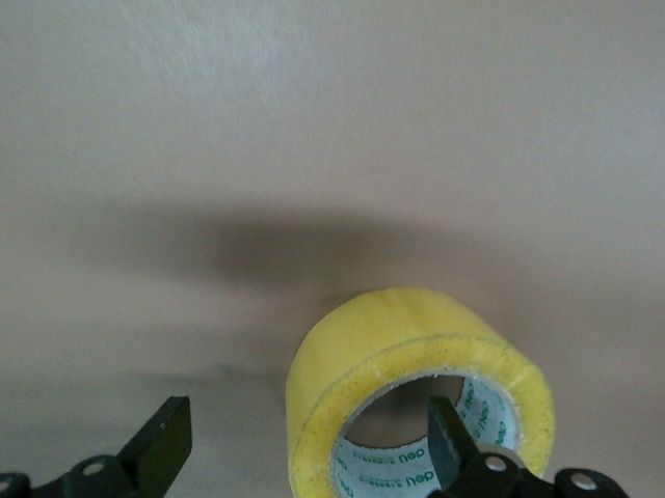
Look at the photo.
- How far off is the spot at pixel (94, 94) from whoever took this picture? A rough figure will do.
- 144 millimeters
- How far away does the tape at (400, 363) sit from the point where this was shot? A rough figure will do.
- 136 millimeters
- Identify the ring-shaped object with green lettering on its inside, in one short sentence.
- It is a roll of yellow tape.
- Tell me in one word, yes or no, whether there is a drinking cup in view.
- No
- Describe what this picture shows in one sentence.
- A roll of yellow tape with a printed white core sits on a plain greyish surface, with one of the gripper's two black fingers overlapping its hole.
